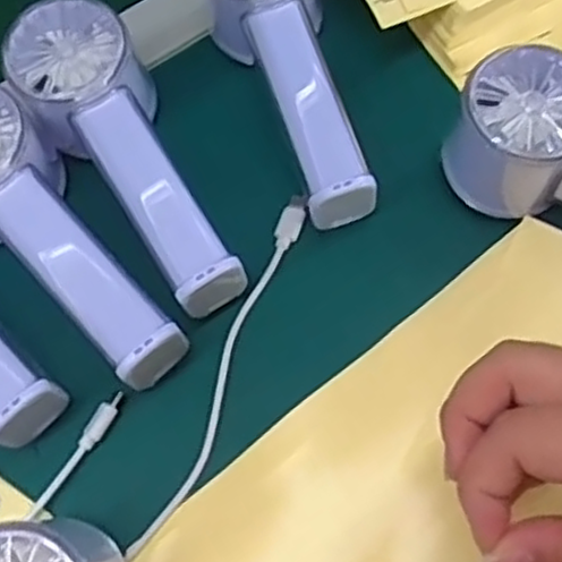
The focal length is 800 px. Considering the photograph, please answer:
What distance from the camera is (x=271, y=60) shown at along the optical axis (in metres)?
0.359

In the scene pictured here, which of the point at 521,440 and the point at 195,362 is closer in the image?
the point at 521,440

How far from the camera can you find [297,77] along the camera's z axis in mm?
354

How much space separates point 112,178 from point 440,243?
0.148 m

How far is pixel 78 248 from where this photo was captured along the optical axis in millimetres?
337

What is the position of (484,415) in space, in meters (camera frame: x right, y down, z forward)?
(0.065, 0.043, 0.258)

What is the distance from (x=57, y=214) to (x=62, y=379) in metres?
0.071

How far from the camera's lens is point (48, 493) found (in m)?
0.339

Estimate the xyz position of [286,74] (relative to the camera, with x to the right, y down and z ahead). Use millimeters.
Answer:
(2, -93, 355)

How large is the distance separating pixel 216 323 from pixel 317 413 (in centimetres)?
6.0

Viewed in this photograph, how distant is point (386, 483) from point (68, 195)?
19.8cm

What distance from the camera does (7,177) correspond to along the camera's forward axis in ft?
1.137

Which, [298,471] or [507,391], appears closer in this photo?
[507,391]

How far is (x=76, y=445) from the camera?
13.55 inches

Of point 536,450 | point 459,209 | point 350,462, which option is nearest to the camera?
point 536,450

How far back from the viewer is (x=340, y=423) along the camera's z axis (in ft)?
1.094

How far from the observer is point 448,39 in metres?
0.385

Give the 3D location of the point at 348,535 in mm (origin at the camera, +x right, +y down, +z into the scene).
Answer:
(26, 98, 316)

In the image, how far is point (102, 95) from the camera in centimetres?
35.4

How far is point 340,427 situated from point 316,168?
0.109 metres

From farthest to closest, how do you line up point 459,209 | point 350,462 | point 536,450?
point 459,209, point 350,462, point 536,450

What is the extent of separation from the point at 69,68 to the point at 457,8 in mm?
182

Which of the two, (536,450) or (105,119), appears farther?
(105,119)
